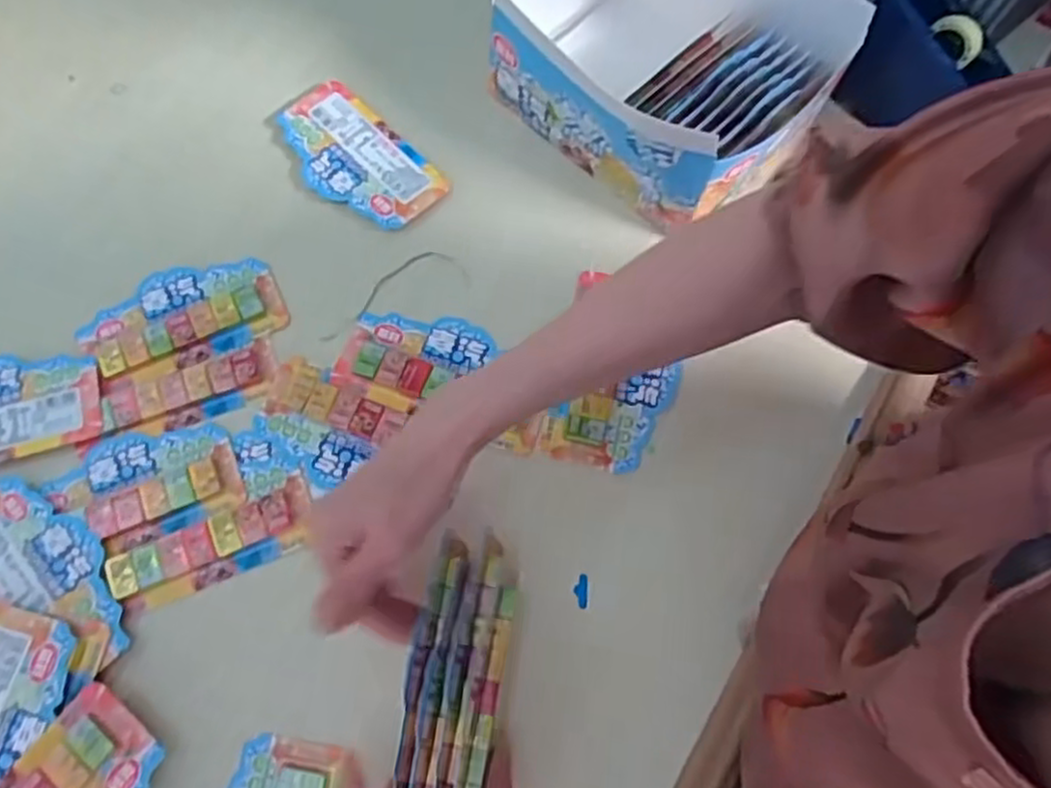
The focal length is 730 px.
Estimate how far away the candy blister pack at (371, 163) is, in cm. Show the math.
Endpoints: (290, 101), (418, 218)
Physical size ≈ 13.5 cm
Size in the image = √((418 − 290)² + (218 − 101)²) = 173 px
Depth = focal length × physical size ÷ size in the image = 730 × 13.5 ÷ 173 = 57.0 cm
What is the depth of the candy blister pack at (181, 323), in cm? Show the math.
Endpoints: (76, 341), (276, 284)
Physical size ≈ 15.1 cm
Size in the image = √((276 − 76)² + (341 − 284)²) = 208 px
Depth = focal length × physical size ÷ size in the image = 730 × 15.1 ÷ 208 = 53.0 cm
